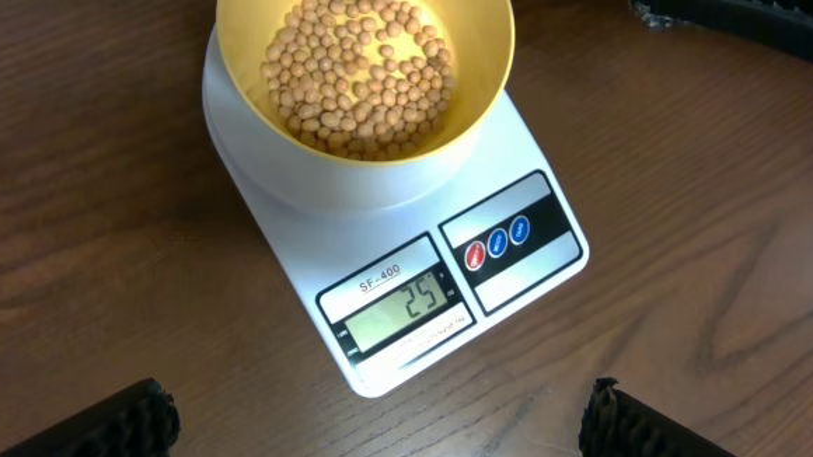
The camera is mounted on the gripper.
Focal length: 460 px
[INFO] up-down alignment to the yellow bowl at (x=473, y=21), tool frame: Up: 3.0 in
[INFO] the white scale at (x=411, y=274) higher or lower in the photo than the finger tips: Higher
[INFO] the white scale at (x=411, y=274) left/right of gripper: Right
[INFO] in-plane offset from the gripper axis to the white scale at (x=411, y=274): Right: 0.5 in; down: 1.6 in
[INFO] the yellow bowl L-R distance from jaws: Right: 1.6 in
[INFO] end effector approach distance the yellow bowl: 6.4 in
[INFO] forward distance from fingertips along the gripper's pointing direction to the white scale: 5.3 in
